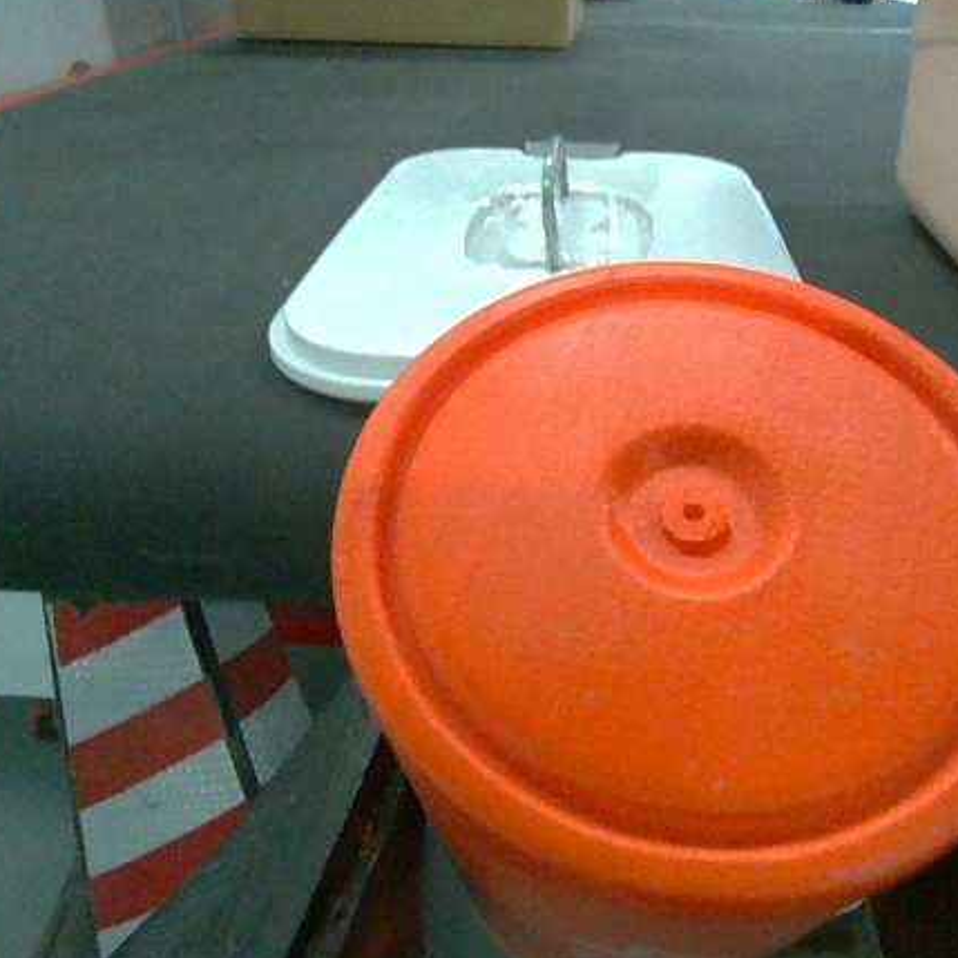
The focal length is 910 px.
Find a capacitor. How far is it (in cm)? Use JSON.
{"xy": [697, 612], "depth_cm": 6.0}
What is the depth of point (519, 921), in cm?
7.1
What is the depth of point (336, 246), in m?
0.465
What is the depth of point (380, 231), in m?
0.489
